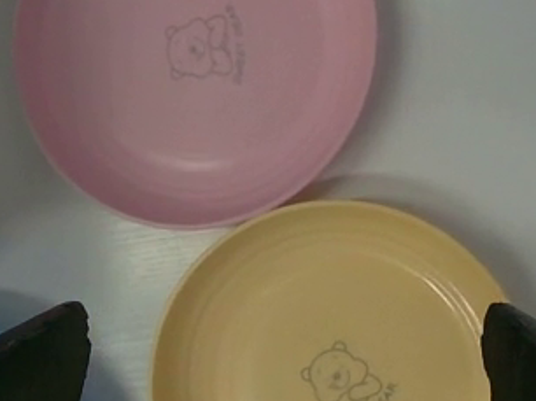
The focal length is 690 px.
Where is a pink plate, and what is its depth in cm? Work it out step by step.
Position in the image: (197, 42)
Edge pixels: (16, 39), (375, 39)
Size in pixels = 375 - 16 = 359 px
True size ~ 19.9 cm
Depth = focal length * true size / size in pixels = 690 * 19.9 / 359 = 38.2 cm
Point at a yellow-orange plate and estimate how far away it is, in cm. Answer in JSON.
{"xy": [337, 393], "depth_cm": 37.2}
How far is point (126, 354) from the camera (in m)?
0.392
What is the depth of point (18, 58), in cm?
37.7
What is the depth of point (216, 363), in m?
0.379
